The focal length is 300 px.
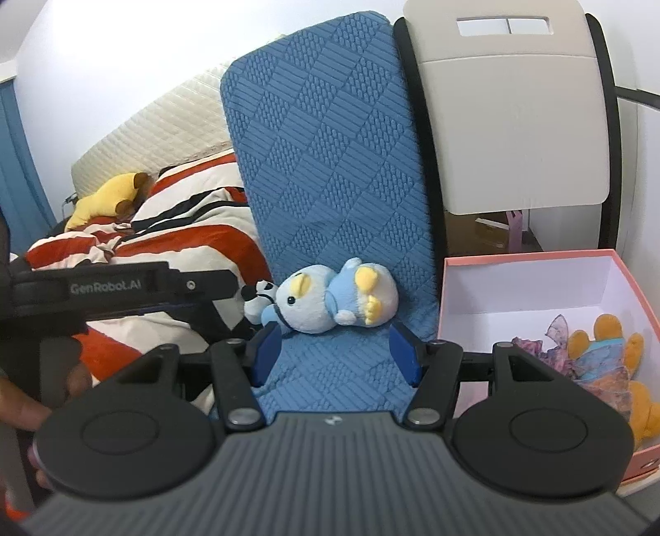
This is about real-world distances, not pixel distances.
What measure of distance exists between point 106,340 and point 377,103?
0.603 m

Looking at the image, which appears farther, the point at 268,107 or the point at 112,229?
the point at 112,229

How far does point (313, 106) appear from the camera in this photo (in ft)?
1.497

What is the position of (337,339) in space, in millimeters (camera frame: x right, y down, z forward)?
(6, 142, 536)

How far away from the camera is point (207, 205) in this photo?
0.773 metres

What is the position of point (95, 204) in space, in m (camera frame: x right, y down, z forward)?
(-1.235, -0.289, 1.209)

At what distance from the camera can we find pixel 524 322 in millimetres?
433

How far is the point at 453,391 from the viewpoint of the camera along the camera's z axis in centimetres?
6.7

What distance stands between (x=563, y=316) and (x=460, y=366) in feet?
1.599

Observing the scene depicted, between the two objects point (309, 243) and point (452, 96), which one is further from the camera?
point (309, 243)

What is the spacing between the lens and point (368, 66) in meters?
0.388

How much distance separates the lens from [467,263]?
0.442 metres

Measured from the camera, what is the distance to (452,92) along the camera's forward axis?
354 millimetres

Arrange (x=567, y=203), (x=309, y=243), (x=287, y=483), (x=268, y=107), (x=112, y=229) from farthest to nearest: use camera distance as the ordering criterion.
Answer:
(x=112, y=229) > (x=309, y=243) > (x=268, y=107) > (x=567, y=203) > (x=287, y=483)

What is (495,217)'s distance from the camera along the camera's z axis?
0.984m

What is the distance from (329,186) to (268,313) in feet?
0.858

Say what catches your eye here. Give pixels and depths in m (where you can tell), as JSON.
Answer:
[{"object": "orange plush", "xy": [610, 351]}, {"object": "yellow plush", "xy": [107, 198], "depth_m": 1.172}, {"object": "blanket", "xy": [181, 222]}, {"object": "pink box", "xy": [532, 284], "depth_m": 0.420}]

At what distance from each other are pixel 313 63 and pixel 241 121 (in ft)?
0.587
